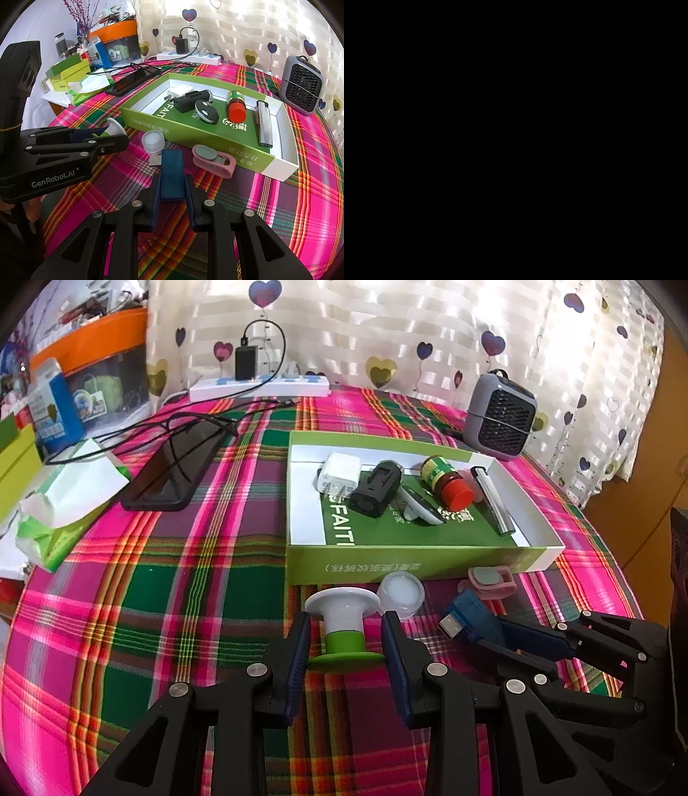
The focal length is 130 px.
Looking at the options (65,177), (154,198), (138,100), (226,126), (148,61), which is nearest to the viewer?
(65,177)

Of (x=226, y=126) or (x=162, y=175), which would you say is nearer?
(x=162, y=175)

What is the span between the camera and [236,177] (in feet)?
0.43

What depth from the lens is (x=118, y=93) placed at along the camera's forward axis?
0.878 feet

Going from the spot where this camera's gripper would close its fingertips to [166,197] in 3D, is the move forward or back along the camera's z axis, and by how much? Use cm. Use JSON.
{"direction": "back", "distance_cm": 2.5}

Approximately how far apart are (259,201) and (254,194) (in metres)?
0.01

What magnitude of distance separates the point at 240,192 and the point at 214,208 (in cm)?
6.9

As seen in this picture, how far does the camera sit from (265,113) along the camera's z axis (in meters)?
0.16

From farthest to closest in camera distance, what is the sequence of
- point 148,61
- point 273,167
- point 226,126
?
point 148,61 > point 226,126 > point 273,167

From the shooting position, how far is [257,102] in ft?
0.56

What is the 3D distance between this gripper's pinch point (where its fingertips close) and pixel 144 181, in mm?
31

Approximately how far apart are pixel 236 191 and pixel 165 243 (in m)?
0.09

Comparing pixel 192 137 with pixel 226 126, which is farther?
pixel 226 126

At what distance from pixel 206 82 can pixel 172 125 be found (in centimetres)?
14.4

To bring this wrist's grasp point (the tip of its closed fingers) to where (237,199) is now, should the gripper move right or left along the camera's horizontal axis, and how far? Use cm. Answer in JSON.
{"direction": "right", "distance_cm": 6.7}

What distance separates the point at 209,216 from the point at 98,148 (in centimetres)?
9.8

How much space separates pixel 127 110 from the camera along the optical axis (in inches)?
6.61

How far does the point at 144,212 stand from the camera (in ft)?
0.23

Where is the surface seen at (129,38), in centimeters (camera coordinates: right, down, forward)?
(-17.7, -45.3, 40.7)

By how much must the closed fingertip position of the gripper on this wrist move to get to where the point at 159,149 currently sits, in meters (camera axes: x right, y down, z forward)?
(-0.014, -0.031, 0.024)

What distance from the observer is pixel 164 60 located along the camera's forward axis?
45.0cm

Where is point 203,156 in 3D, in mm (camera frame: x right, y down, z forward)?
(32, 12, 128)

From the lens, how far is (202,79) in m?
0.23

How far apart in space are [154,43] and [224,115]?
0.55m

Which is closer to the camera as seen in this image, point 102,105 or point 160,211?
point 160,211

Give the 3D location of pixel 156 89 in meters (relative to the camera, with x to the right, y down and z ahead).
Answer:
(-0.027, -0.105, 0.237)

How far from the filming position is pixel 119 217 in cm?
6.2
